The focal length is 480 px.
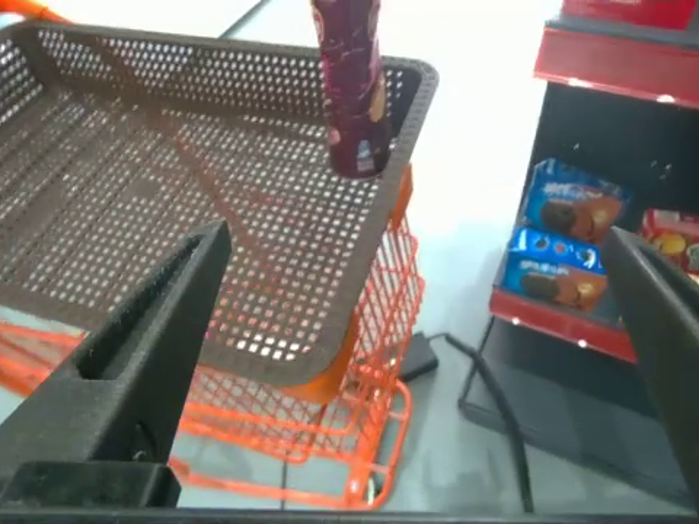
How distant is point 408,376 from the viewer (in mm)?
1100

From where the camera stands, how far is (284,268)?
1.404 feet

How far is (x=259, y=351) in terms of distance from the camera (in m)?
0.382

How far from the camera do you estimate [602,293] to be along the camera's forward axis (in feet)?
2.065

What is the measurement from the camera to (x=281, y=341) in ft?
1.267

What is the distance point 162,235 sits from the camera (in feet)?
1.537

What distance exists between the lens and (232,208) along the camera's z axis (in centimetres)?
47.8

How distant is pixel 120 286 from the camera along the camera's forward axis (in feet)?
1.439

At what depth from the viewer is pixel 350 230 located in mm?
444
